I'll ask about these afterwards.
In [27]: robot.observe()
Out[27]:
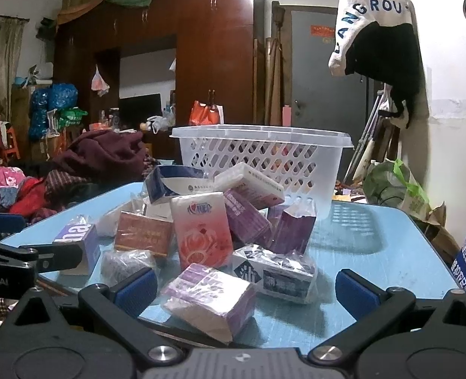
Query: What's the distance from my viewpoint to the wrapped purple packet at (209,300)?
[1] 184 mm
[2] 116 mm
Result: [1]
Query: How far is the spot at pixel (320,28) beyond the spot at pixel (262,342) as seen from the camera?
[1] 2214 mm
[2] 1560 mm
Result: [1]
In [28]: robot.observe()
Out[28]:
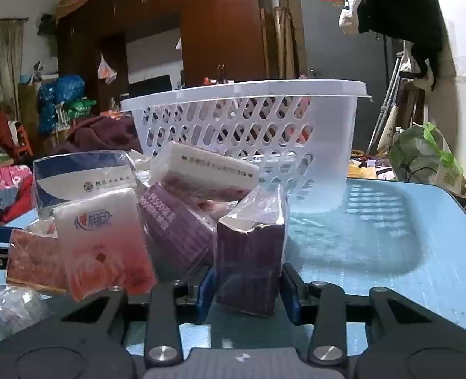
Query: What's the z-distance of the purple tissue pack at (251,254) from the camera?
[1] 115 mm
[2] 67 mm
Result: [1]
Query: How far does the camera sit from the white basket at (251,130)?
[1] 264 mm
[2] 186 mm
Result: [1]
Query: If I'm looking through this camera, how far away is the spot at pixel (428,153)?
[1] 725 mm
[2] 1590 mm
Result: [1]
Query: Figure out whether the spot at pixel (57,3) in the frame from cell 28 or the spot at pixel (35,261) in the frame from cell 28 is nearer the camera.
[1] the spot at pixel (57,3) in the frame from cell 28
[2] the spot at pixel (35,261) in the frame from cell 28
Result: [2]
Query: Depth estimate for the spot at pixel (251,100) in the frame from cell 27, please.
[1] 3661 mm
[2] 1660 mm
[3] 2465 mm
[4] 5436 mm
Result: [3]
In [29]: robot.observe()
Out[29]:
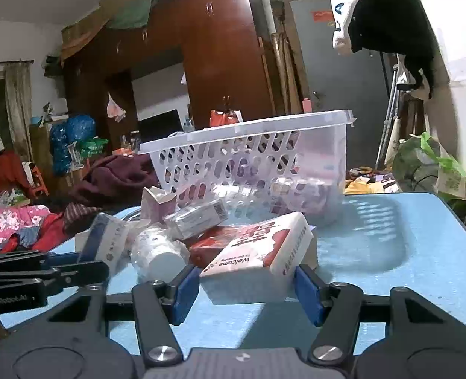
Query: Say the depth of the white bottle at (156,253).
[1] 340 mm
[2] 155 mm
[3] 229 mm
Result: [3]
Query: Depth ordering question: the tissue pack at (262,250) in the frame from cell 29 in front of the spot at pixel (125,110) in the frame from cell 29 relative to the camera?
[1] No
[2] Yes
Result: [2]
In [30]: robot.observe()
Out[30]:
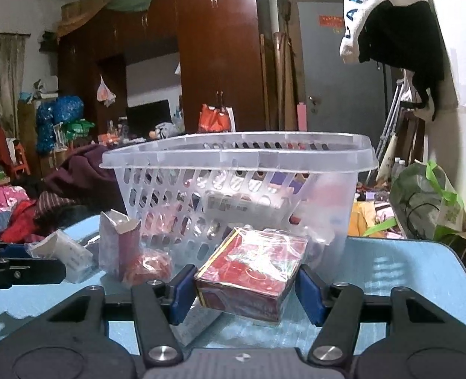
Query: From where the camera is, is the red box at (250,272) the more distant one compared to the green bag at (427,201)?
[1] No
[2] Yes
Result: [1]
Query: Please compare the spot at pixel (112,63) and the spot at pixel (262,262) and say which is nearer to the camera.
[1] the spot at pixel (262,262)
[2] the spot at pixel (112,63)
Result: [1]
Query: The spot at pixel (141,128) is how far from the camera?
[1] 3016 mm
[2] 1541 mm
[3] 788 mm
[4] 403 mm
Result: [1]
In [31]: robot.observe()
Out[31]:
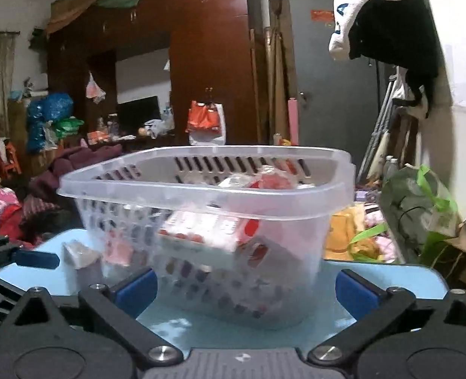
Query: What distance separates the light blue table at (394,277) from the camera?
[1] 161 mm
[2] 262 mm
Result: [2]
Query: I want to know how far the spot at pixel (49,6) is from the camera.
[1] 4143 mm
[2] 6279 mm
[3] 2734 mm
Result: [3]
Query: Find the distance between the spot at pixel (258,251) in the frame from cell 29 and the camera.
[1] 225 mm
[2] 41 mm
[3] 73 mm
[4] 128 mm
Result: [4]
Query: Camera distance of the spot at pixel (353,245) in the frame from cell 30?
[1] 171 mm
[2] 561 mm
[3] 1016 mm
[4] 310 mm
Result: [4]
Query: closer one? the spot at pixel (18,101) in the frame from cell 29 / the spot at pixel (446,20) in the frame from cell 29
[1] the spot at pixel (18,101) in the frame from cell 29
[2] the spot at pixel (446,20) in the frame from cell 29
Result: [2]
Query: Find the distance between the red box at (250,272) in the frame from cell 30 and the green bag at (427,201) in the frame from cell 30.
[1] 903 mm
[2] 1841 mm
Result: [1]
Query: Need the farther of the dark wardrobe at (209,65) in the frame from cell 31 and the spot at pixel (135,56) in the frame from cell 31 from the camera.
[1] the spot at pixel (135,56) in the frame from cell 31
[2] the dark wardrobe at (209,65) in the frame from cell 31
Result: [1]
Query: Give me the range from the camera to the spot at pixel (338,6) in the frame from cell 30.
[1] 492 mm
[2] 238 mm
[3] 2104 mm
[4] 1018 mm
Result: [3]
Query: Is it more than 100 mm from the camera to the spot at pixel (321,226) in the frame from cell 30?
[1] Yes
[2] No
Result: [1]
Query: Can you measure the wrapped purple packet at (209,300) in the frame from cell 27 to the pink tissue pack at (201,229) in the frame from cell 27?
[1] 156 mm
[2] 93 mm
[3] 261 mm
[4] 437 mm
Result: [2]
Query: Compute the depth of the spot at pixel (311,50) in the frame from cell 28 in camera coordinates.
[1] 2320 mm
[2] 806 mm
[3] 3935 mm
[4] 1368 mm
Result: [1]
